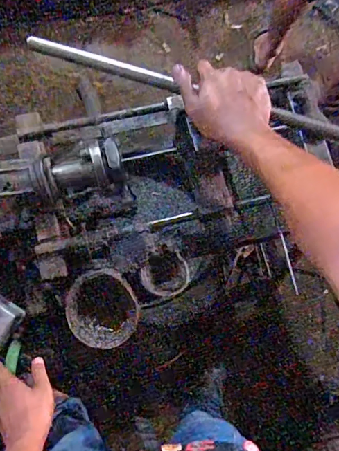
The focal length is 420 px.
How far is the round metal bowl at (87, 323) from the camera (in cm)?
69.5
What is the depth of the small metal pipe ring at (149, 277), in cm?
72.3
